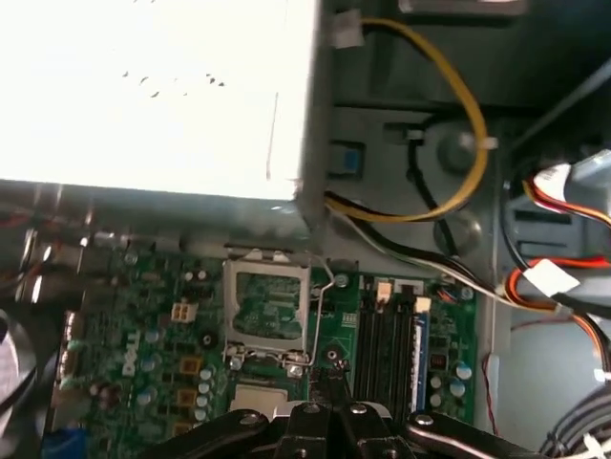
From where the picture was taken, point column 539, row 341 is about 222 mm away.
Straight-line distance, point column 285, row 335 to point column 347, row 29: 162 mm.
Between point column 347, row 29 and point column 530, row 214, the one that comes first in depth is point column 347, row 29.
Given point column 211, row 84 and point column 562, row 364, the farther one from the lens is point column 562, row 364.
The z-distance from the camera to point column 285, row 335 is 223 mm.
Point column 416, row 392 sits 193 mm from the camera.
